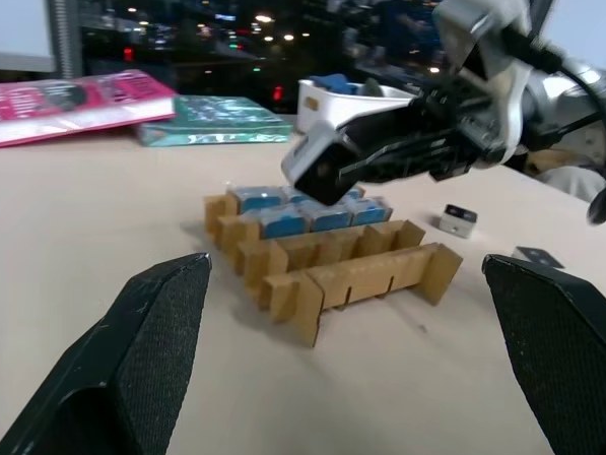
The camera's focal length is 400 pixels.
Say the depth of the point at (330, 240).
Options: 58.7 centimeters | 19.4 centimeters | 102.1 centimeters | 33.8 centimeters
33.8 centimeters
From this vantage point, how far off is the point at (593, 314)?
Options: 6.7 centimeters | 11.7 centimeters
6.7 centimeters
Not the pixel distance, the real one: how far is the point at (593, 314) from the point at (330, 240)?
Options: 50.4 centimeters | 27.3 centimeters
27.3 centimeters
Is the point at (399, 109) more than 60 centimeters from where the picture was taken?
Options: No | Yes
No
I want to know how far the point at (554, 187) is from the camera.
Options: 40.6 centimeters | 82.8 centimeters
82.8 centimeters
